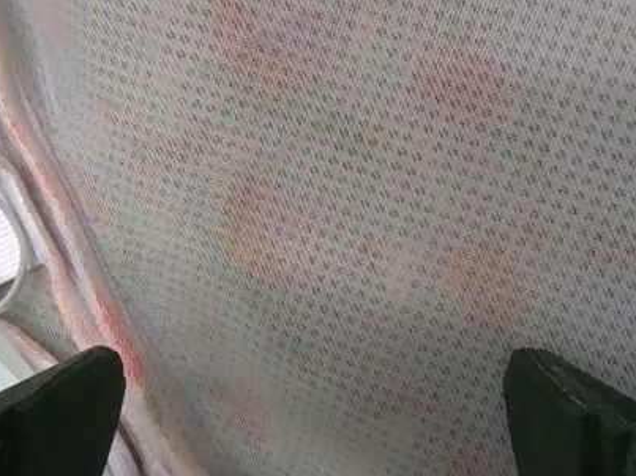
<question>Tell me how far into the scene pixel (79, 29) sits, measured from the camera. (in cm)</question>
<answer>Approximately 18 cm</answer>
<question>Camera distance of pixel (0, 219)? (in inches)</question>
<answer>Approximately 7 in</answer>
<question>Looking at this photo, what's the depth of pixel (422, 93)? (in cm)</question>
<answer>Approximately 15 cm</answer>
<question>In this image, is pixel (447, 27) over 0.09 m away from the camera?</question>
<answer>Yep</answer>
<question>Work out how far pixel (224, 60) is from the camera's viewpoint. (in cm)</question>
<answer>Approximately 17 cm</answer>
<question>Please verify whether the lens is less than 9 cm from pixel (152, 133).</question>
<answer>Nope</answer>
